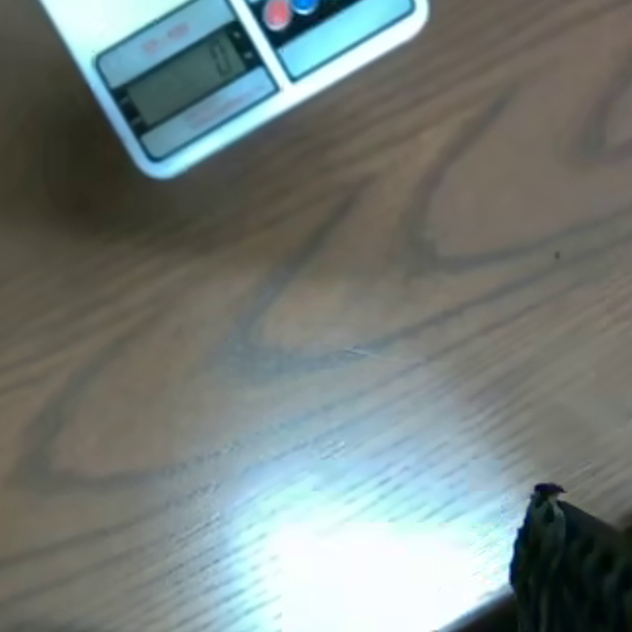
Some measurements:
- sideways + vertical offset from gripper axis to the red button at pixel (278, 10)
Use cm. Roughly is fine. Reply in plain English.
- 2 cm right and 7 cm up, roughly.
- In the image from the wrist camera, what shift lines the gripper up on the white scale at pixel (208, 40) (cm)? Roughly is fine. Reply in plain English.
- 1 cm left and 6 cm up to line up with the white scale at pixel (208, 40).
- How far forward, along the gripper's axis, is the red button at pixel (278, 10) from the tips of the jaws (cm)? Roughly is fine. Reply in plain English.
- 24 cm.
